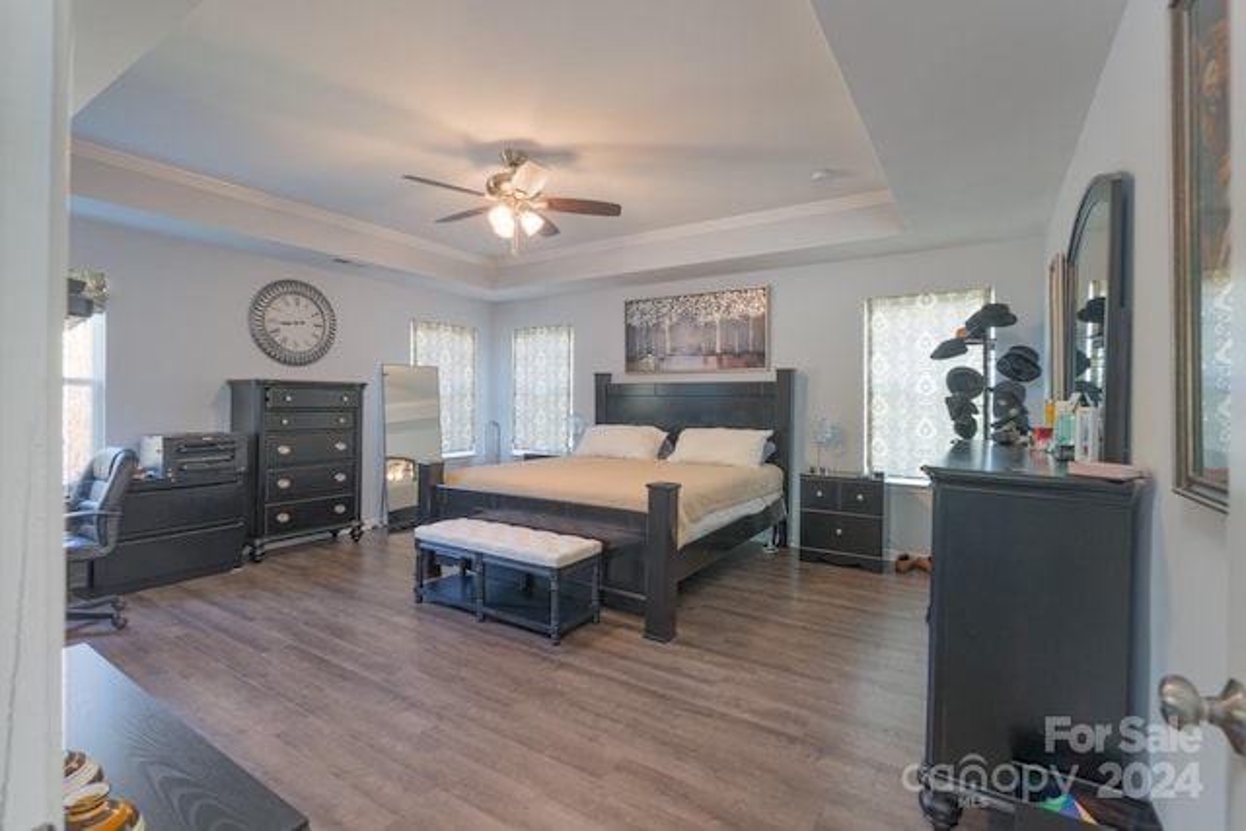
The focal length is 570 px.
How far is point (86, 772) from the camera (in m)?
0.772
